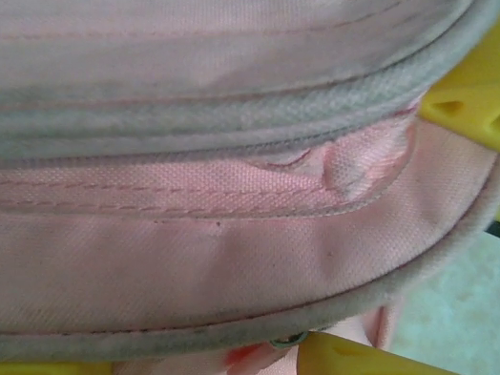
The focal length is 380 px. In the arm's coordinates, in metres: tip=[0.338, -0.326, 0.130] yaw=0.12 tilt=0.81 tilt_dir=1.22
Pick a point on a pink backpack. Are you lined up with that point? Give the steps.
Pink backpack: at (147, 211)
Spot straight below the gripper: (203, 348)
Offset right in the image ~ -0.021 m
Offset up in the image ~ 0.030 m
Image right, in the arm's axes = (cos(yaw), sin(yaw)) = (cos(0.12), sin(0.12)) = (0.993, 0.120)
Image up, in the arm's axes = (-sin(yaw), cos(yaw)) = (-0.120, 0.993)
Move = offset right * image right + offset up * image up = -0.021 * (0.993, 0.120) + 0.030 * (-0.120, 0.993) = (-0.024, 0.027) m
New position = tip + move = (0.338, -0.326) + (-0.024, 0.027) = (0.314, -0.299) m
Length of the move = sqrt((-0.024)**2 + 0.027**2) = 0.036 m
Lined up (within 0.02 m)? 0.036 >= 0.02, so no
